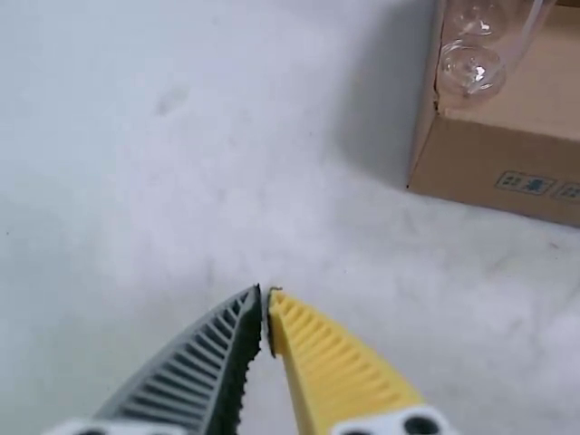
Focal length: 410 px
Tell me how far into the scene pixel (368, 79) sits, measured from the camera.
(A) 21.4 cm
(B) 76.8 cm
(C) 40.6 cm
A
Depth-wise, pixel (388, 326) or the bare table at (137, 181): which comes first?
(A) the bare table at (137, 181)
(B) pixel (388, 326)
B
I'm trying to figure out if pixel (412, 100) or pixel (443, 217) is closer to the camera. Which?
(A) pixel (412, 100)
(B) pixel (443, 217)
B
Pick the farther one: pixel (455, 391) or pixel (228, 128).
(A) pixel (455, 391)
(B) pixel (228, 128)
B
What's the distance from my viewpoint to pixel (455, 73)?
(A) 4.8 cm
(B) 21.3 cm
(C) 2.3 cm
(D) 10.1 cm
B
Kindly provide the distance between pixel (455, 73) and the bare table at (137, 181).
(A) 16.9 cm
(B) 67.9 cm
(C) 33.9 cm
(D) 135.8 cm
A
